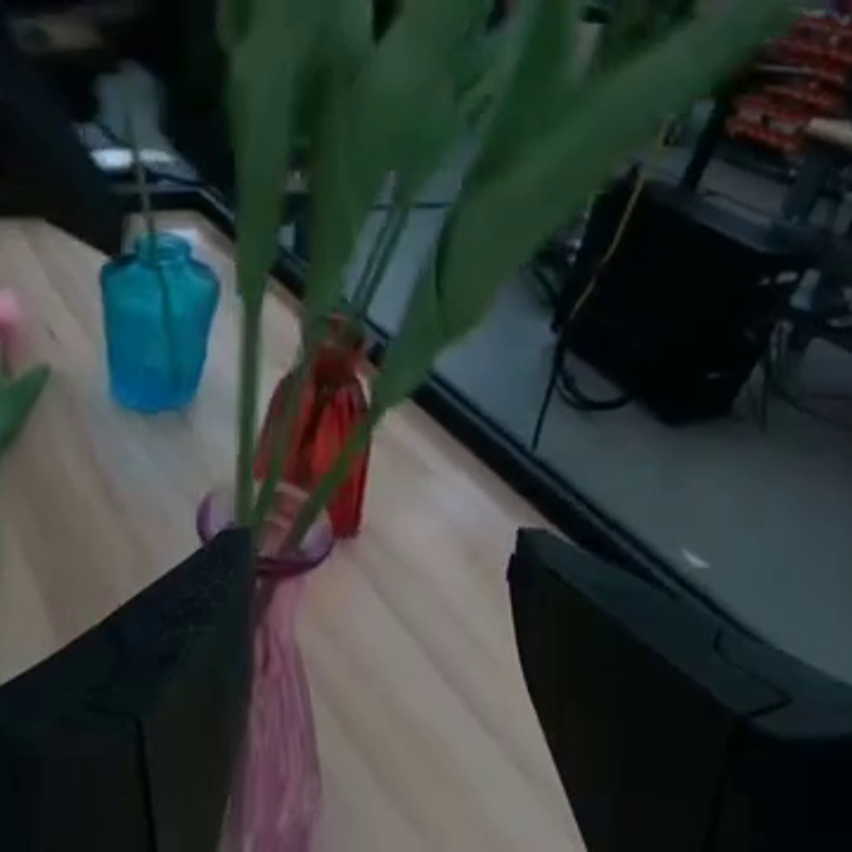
From the end effector fingertips to the vase at <275, 713> it is 213 millimeters.
